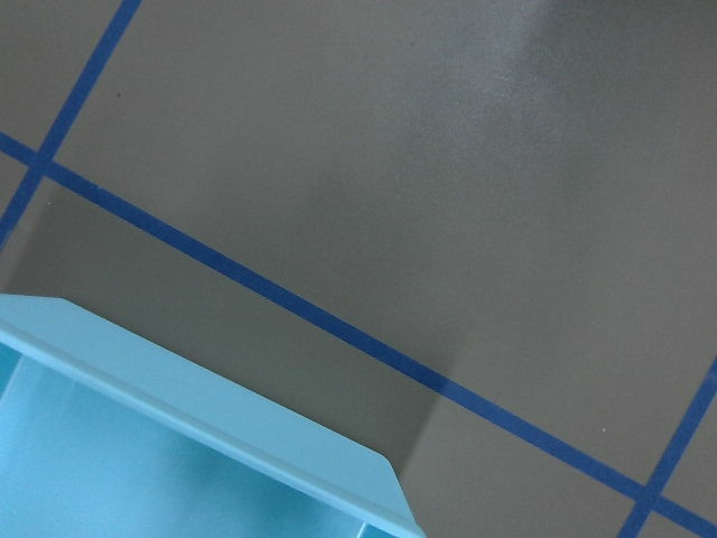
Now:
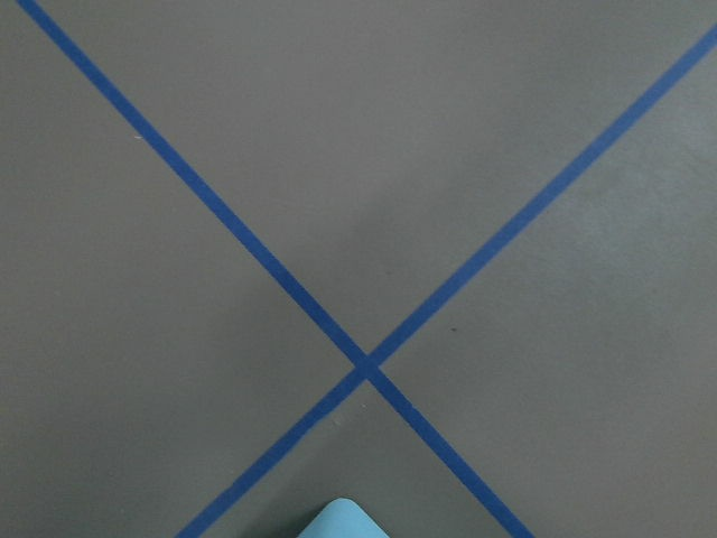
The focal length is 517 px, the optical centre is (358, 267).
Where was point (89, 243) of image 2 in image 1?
out of view
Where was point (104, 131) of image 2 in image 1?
out of view
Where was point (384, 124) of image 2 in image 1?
out of view
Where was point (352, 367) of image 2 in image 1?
[25, 169]
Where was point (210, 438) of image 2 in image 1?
out of view
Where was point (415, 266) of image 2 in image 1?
[58, 43]
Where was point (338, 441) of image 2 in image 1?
[35, 246]
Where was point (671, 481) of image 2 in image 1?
[378, 173]
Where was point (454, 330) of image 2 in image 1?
[118, 95]
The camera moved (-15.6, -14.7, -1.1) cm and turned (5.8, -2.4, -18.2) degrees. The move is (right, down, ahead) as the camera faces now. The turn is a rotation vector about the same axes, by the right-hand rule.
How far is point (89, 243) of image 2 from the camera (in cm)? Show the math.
Same point in image 1: out of view, so can't triangulate
Depth ≈ 34.4 cm
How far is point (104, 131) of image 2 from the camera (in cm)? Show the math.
Same point in image 1: out of view, so can't triangulate
Depth ≈ 35.3 cm
